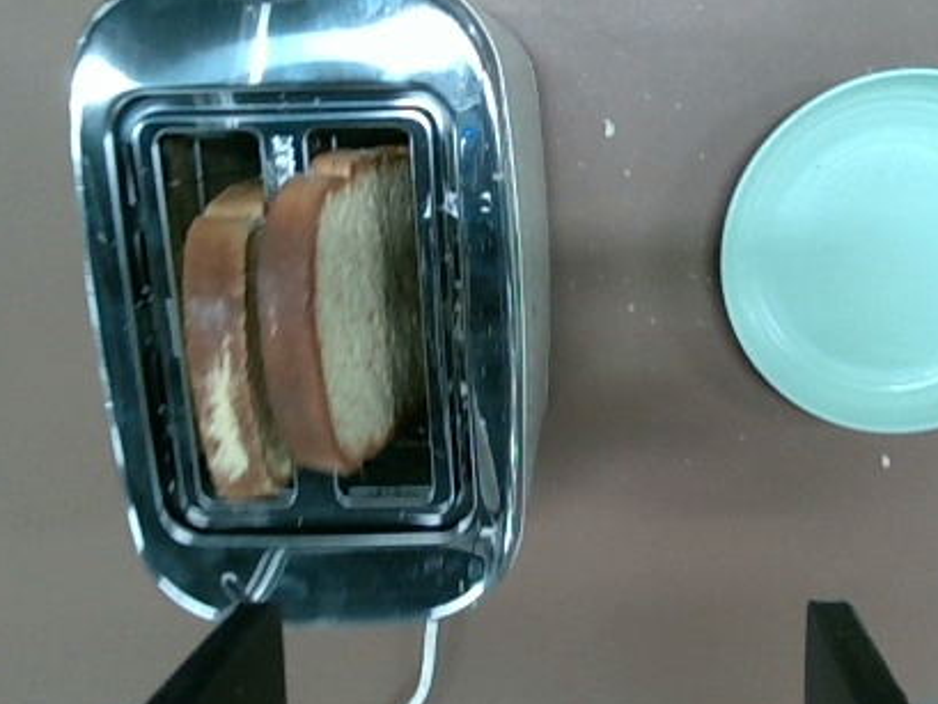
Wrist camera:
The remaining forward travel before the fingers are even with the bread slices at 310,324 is 4.3 in.
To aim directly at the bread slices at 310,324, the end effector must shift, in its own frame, up.
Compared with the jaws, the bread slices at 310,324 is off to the left.
